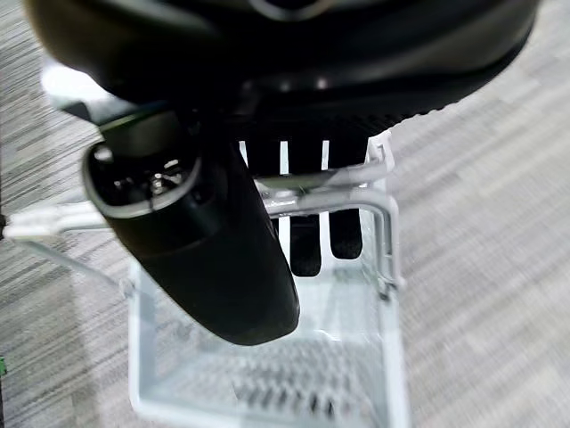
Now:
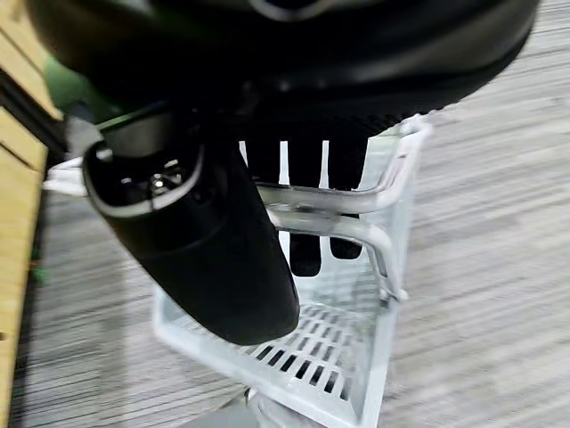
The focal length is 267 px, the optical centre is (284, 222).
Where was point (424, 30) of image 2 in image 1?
on the gripper
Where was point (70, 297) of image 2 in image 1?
[33, 378]
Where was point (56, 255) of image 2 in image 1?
[10, 338]
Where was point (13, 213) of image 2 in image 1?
out of view
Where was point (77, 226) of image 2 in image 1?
[24, 301]
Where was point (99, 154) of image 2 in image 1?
on the gripper
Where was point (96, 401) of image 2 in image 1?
out of view
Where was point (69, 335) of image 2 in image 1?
[41, 418]
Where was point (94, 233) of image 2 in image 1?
[44, 303]
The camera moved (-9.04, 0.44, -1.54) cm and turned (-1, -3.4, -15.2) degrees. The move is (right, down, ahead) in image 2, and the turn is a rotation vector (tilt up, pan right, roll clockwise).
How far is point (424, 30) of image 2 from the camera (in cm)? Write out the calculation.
In image 1: it moves with the camera, so can't triangulate
Depth ~ 4.4 cm
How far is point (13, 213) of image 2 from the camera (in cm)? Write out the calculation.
In image 1: out of view, so can't triangulate
Depth ~ 66.7 cm
